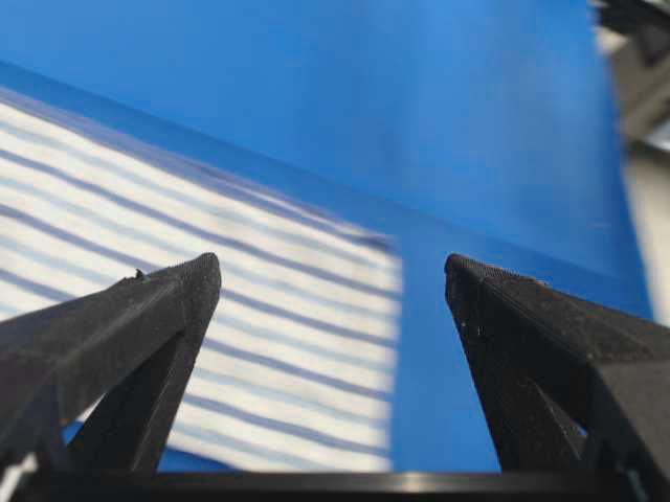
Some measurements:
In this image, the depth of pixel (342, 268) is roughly 343 mm.
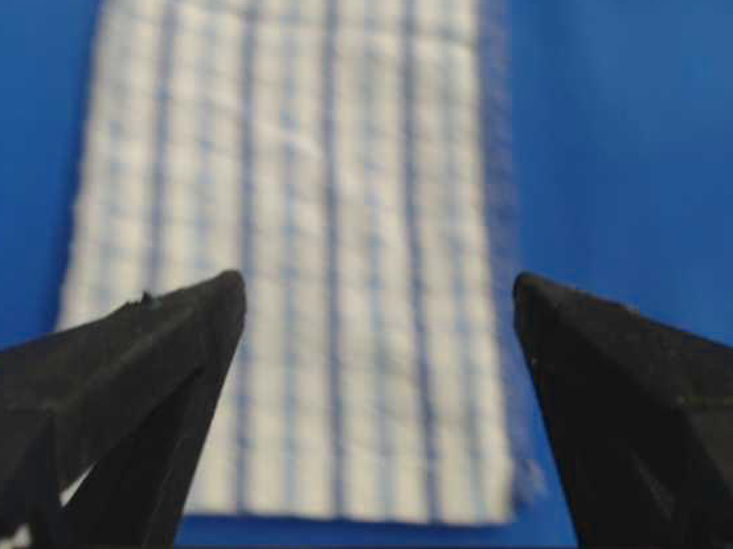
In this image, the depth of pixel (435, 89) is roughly 292 mm.
